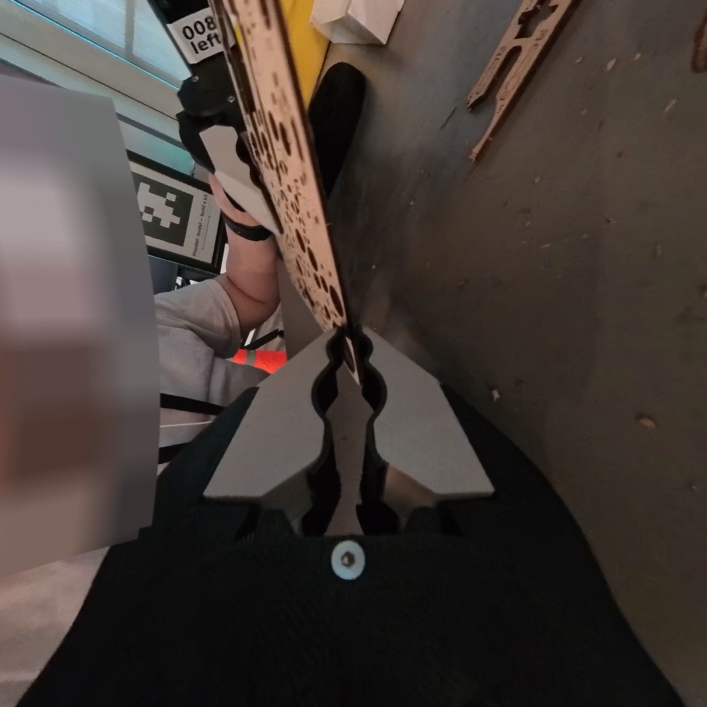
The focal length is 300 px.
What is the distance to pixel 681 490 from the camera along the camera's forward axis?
0.06 metres

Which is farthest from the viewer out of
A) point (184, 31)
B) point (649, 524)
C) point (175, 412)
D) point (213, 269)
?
point (213, 269)

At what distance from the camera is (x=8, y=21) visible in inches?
68.35

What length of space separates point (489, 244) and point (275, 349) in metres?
2.87

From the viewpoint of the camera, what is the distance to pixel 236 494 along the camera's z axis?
0.211 ft

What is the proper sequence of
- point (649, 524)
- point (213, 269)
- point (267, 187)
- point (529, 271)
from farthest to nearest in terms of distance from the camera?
1. point (213, 269)
2. point (267, 187)
3. point (529, 271)
4. point (649, 524)

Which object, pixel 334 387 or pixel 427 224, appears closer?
pixel 334 387

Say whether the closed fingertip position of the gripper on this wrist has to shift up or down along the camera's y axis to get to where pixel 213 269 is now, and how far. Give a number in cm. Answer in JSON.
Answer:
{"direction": "up", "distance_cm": 21.1}

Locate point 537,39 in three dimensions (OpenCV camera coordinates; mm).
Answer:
(66, -112, 106)

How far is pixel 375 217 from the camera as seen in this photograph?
193mm

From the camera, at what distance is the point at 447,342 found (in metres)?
0.12

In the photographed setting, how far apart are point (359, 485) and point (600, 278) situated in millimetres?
134

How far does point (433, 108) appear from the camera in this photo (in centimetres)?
15.8

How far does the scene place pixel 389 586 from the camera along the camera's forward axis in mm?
47

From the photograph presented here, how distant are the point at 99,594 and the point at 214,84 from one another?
0.995 feet

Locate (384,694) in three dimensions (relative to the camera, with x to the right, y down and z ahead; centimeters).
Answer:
(0.4, 4.3, 3.8)

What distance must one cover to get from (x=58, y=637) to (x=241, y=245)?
40.4 centimetres

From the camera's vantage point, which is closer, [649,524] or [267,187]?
[649,524]

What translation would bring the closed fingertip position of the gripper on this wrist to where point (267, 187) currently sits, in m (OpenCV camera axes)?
(-0.051, -0.089, 0.028)

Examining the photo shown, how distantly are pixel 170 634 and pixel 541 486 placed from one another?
72 millimetres

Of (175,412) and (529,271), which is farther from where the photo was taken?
(175,412)

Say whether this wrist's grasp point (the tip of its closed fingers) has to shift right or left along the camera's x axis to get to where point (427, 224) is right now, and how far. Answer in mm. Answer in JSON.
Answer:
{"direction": "right", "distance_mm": 38}

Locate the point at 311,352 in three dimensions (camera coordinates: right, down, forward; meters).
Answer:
(-0.016, 0.000, 0.112)

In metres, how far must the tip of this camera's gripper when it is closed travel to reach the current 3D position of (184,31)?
0.24

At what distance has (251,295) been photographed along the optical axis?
480mm

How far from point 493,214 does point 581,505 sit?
100mm

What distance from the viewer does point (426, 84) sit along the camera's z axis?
16.9 cm
